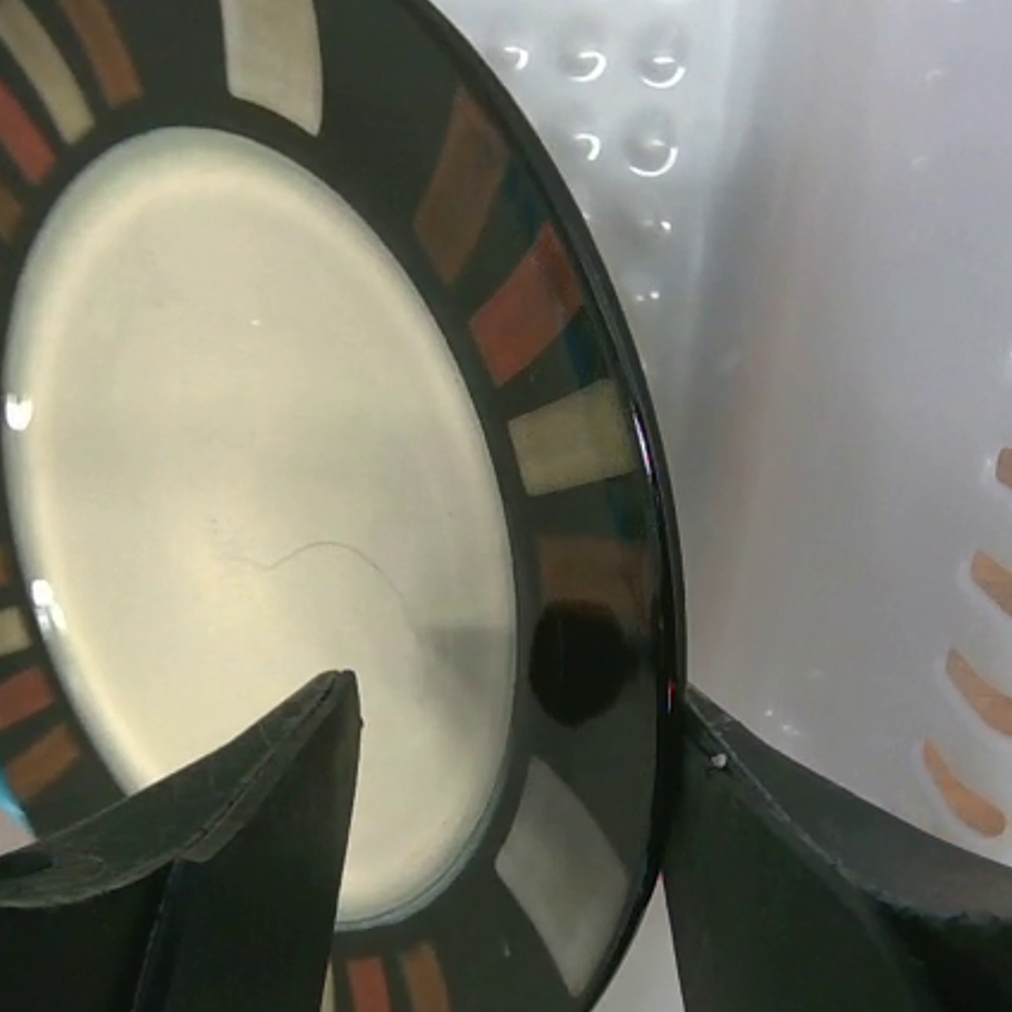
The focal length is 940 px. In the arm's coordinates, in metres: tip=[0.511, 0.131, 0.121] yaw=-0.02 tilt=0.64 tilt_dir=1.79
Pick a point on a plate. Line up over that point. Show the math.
Plate: at (275, 402)
Spot straight below the gripper: (496, 688)
Offset right in the image: about -0.048 m
Offset up in the image: about 0.042 m
Image right, in the arm's axes = (cos(yaw), sin(yaw)) = (cos(-0.02), sin(-0.02)) = (1.000, -0.020)
Image up, in the arm's axes = (-sin(yaw), cos(yaw)) = (0.020, 1.000)
Move = offset right * image right + offset up * image up = -0.048 * (1.000, -0.020) + 0.042 * (0.020, 1.000) = (-0.047, 0.043) m
Goal = tip + move = (0.511, 0.131) + (-0.047, 0.043) = (0.464, 0.174) m
Distance to move = sqrt((-0.047)^2 + 0.043^2) = 0.064 m
Already lined up (within 0.02 m)? 0.064 >= 0.02, so no
